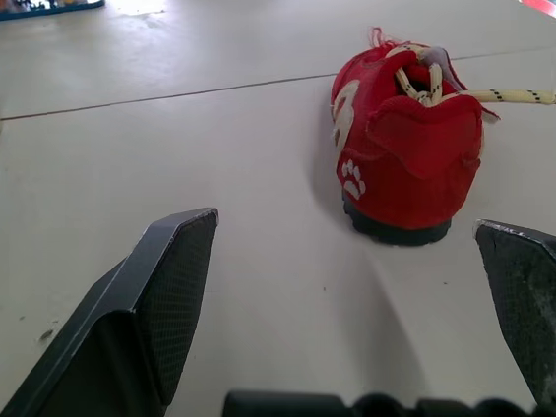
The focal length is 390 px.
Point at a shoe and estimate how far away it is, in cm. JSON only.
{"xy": [407, 119], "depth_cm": 13.4}
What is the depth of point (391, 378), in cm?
11.4
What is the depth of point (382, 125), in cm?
13.9
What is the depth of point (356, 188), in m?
0.157
